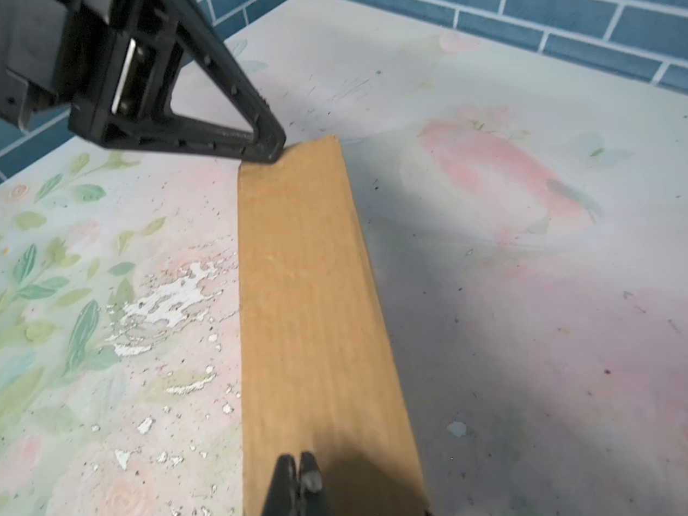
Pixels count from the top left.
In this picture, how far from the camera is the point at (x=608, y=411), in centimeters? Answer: I'd estimate 26.0 cm.
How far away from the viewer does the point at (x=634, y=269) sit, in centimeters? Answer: About 31.7 cm from the camera.
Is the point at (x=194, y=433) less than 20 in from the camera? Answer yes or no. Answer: yes
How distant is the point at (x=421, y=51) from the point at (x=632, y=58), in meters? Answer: Best guess: 0.225 m.
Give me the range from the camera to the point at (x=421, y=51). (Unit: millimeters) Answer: 509 mm from the camera.
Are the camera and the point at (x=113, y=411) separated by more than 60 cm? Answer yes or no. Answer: no
